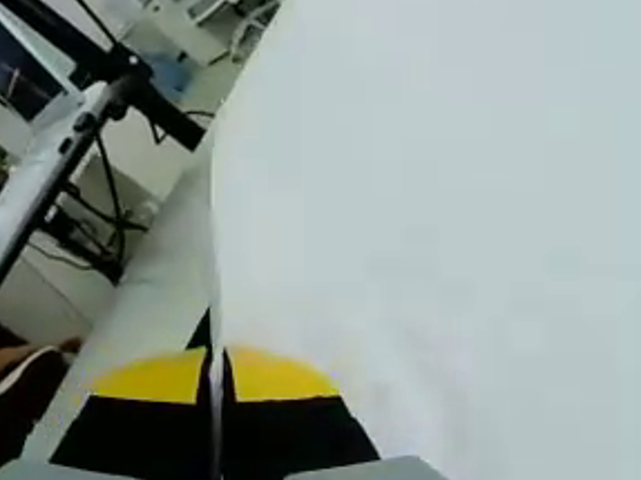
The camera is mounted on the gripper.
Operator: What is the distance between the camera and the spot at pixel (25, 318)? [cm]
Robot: 141.2 cm
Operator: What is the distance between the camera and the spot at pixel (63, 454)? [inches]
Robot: 2.4 in
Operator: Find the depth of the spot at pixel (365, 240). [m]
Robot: 0.242 m
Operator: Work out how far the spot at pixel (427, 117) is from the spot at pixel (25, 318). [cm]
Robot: 161.5 cm
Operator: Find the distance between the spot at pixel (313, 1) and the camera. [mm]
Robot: 516 mm
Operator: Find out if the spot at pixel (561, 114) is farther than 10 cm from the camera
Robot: yes
